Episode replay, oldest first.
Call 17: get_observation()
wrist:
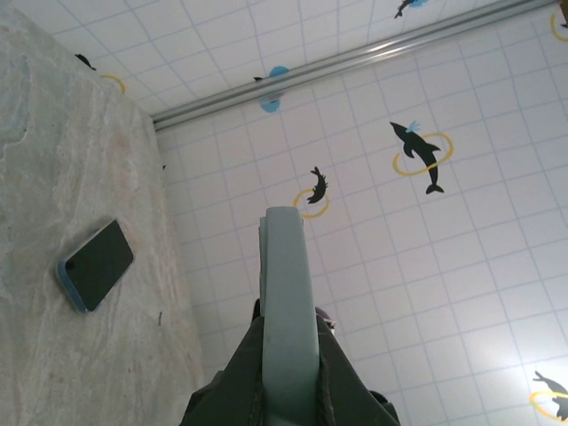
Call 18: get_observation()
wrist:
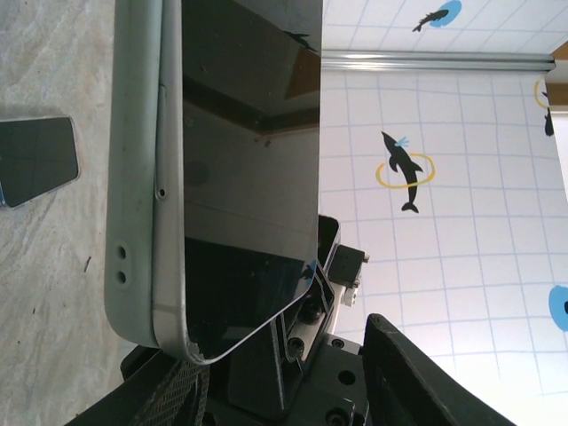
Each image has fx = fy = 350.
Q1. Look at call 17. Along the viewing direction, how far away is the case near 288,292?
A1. Approximately 78 millimetres.

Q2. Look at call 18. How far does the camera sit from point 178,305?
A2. I'd estimate 60 millimetres.

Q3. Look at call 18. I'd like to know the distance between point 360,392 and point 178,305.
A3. Straight line: 101 millimetres.

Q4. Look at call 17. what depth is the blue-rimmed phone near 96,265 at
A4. 436 millimetres.

